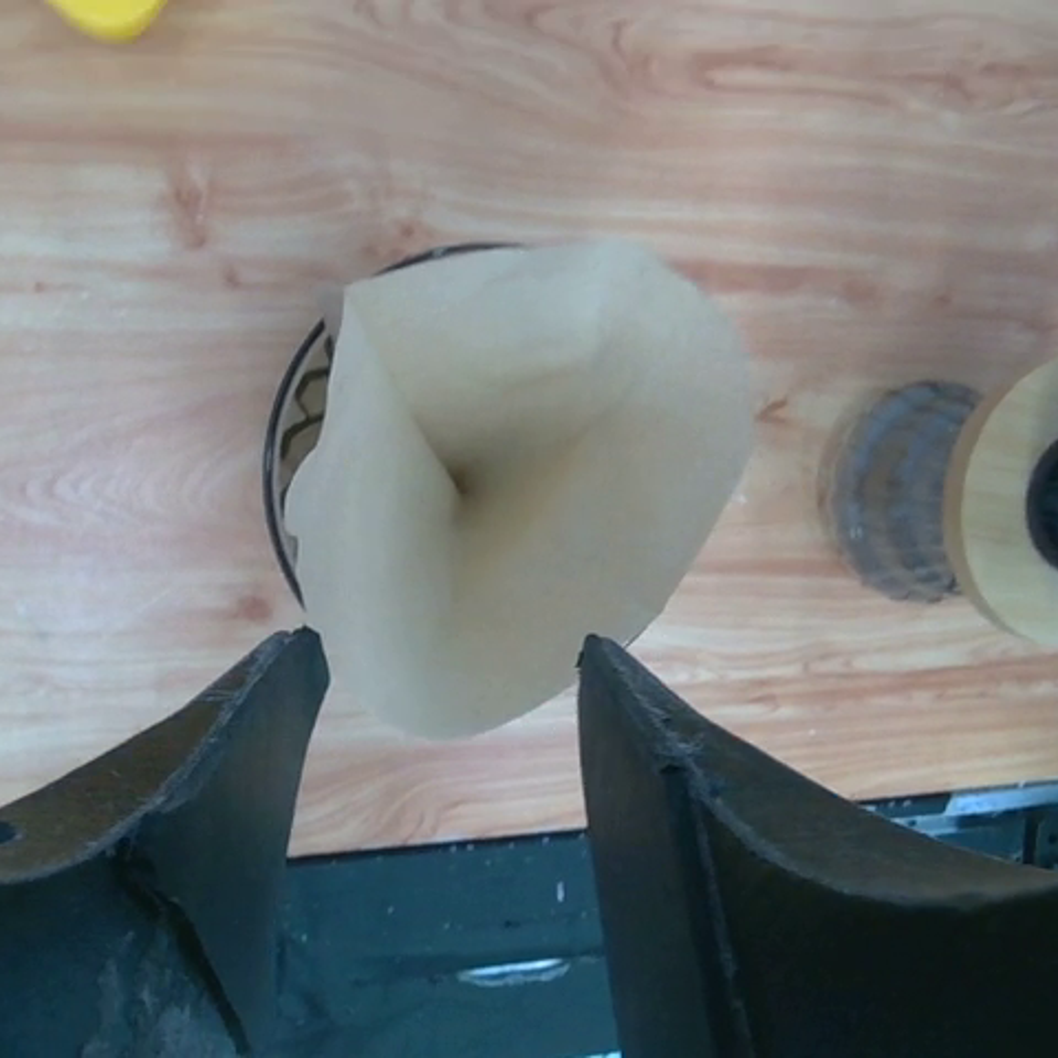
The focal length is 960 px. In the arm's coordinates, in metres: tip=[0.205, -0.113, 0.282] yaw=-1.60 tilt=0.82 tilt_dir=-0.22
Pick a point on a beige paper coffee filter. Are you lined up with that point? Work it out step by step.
Beige paper coffee filter: pixel (519, 472)
Where the gripper would land, going straight down: (381, 590)
Error right in the picture ~ 0.044 m
Error up in the picture ~ 0.026 m
Picture right, in the arm's axes = (cos(yaw), sin(yaw)) = (cos(-1.60), sin(-1.60)) = (-0.029, -1.000)
Picture up, in the arm's axes = (-sin(yaw), cos(yaw)) = (1.000, -0.029)
Move = error right * picture right + error up * picture up = 0.044 * (-0.029, -1.000) + 0.026 * (1.000, -0.029) = (0.025, -0.045) m
Goal = tip + move = (0.205, -0.113) + (0.025, -0.045) = (0.230, -0.158) m
Distance to move = sqrt(0.025**2 + (-0.045)**2) = 0.051 m
Lined up (within 0.02 m)? 0.051 >= 0.02, so no
